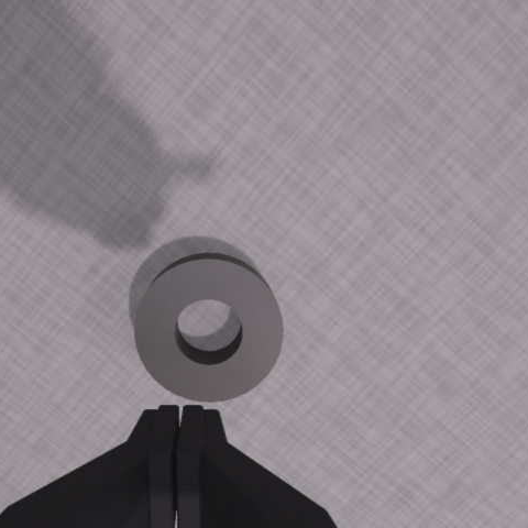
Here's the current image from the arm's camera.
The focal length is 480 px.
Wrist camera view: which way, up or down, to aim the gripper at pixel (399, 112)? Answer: Up
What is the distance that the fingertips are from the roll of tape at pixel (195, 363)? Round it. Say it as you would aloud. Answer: Nine centimetres
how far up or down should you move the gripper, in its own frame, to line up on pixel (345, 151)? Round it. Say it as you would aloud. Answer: Eight centimetres up
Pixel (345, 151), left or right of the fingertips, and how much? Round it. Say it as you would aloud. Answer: Seven centimetres right
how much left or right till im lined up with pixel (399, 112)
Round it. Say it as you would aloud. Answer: Nine centimetres right
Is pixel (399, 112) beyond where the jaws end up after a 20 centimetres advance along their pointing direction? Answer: No
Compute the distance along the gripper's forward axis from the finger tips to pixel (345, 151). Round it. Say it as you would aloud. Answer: Eleven centimetres
